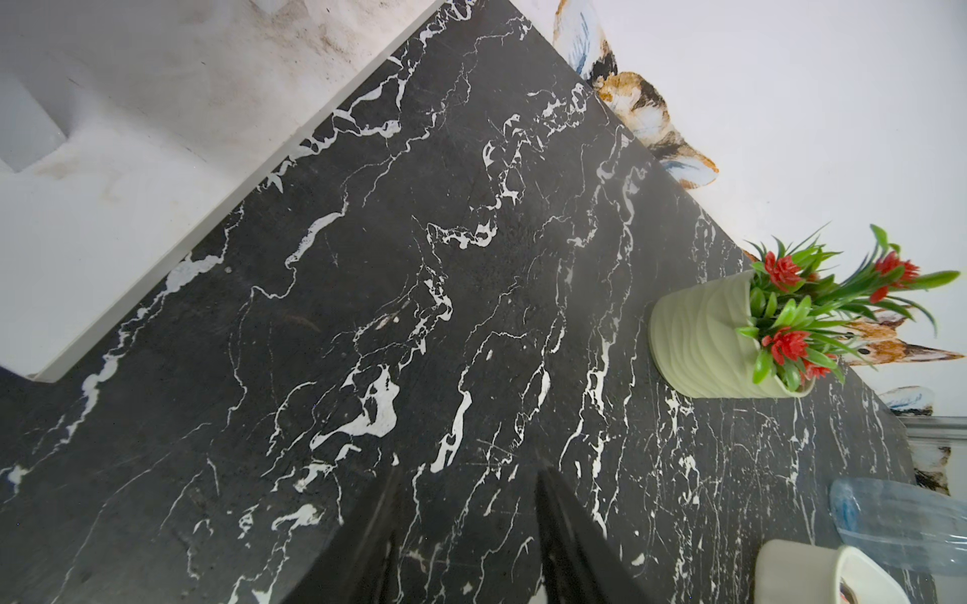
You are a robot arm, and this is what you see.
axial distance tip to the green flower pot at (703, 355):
0.17m
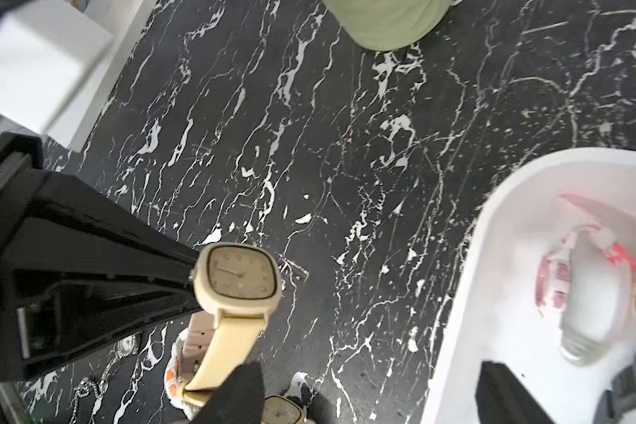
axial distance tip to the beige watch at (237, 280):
0.06m
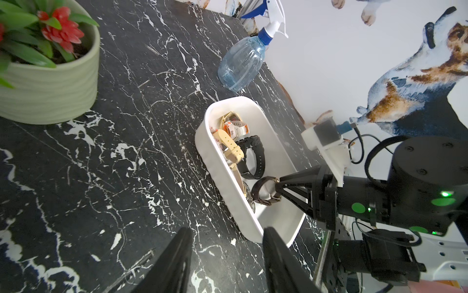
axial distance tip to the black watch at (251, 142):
0.22m
